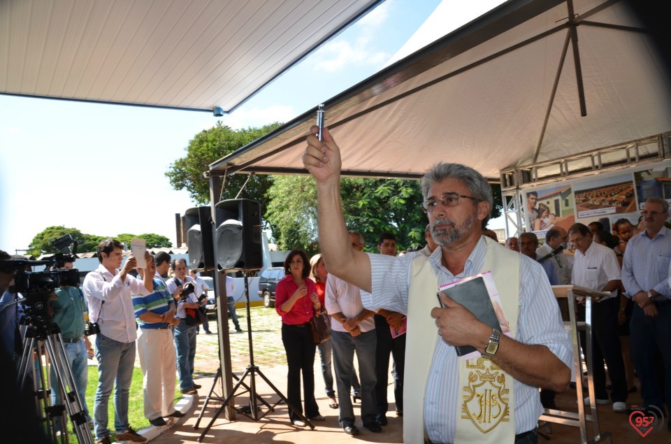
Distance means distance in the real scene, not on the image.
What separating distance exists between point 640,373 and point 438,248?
397 cm

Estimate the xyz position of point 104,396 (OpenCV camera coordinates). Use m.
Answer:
(-2.38, 1.80, 5.07)

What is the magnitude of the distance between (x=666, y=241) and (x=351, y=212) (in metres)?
20.7

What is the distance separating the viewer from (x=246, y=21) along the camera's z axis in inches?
245

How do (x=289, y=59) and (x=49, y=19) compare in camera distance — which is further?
(x=289, y=59)

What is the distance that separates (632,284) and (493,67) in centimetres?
277

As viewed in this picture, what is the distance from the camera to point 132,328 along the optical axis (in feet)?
17.6

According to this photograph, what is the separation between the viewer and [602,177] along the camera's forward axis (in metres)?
8.80

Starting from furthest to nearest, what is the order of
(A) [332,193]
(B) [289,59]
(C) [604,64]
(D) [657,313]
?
(B) [289,59] → (C) [604,64] → (D) [657,313] → (A) [332,193]

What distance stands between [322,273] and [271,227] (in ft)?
98.9

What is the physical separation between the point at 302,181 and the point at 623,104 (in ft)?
77.0

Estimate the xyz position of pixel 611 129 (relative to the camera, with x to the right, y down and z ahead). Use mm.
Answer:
(4385, -1467, 7840)

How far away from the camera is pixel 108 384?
512cm

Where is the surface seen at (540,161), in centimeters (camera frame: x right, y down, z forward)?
(398, -116, 955)

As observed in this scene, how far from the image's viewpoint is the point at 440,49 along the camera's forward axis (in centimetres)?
304

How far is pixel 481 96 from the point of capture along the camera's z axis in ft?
21.1

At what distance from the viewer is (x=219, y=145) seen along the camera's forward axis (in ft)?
119

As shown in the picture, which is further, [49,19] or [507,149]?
[507,149]

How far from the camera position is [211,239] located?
6398mm

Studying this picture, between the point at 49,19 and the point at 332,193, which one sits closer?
the point at 332,193

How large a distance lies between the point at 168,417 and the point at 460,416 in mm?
5232

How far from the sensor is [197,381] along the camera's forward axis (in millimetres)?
8469

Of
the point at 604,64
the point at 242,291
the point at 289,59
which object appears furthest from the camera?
the point at 242,291
